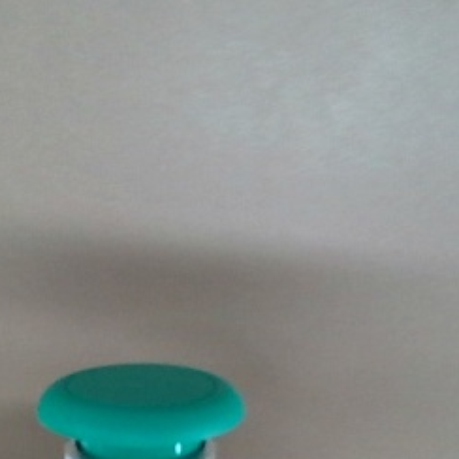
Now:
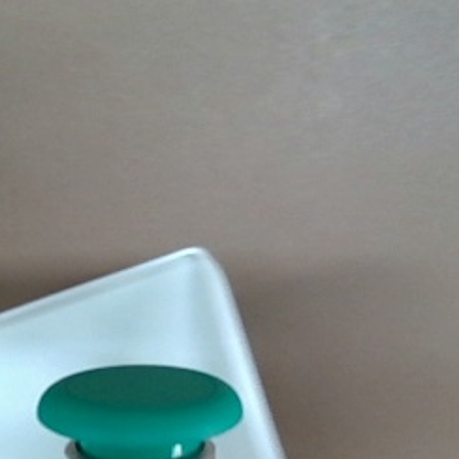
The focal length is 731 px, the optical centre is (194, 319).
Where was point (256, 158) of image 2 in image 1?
out of view
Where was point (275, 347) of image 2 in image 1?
out of view
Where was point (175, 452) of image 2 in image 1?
moved
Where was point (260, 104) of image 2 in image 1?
out of view
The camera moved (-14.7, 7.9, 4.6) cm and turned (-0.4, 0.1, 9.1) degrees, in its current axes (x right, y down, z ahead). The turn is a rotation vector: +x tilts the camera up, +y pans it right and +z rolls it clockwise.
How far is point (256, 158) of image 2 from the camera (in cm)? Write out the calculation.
In image 1: out of view, so can't triangulate
Estimated depth ≈ 30.3 cm
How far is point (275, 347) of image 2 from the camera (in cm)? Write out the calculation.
In image 1: out of view, so can't triangulate
Estimated depth ≈ 31.9 cm
